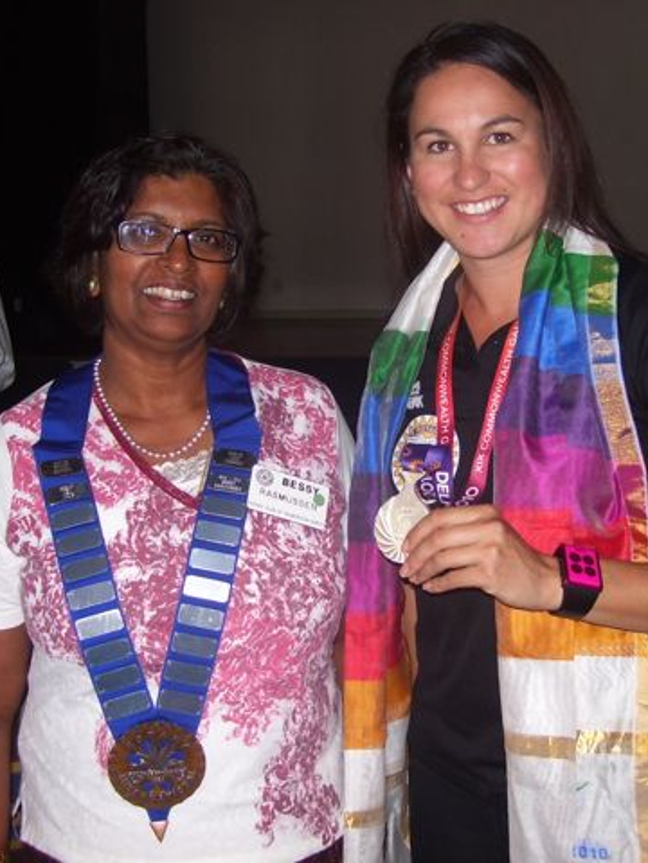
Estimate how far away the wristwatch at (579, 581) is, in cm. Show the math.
Edge pixels: (577, 546), (579, 619)
Actual size ~ 6.9 cm
Size in the image = sqrt((579 - 577)**2 + (619 - 546)**2) = 73 px
Focal length ~ 1200 px
Depth = focal length * actual size / size in the image = 1200 * 6.9 / 73 = 113.4 cm
